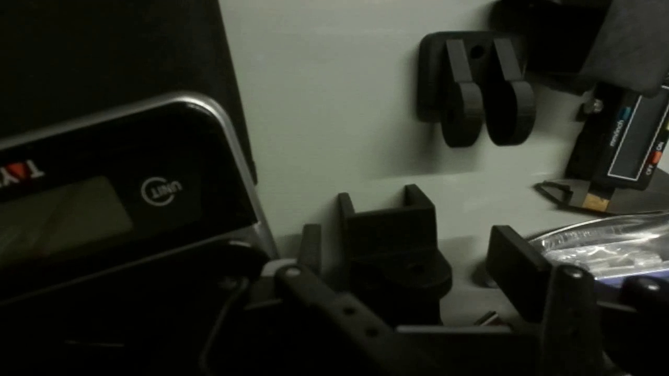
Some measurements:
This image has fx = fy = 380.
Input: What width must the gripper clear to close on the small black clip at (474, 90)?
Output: 4.1 cm.
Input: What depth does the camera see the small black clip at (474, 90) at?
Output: 13.4 cm.
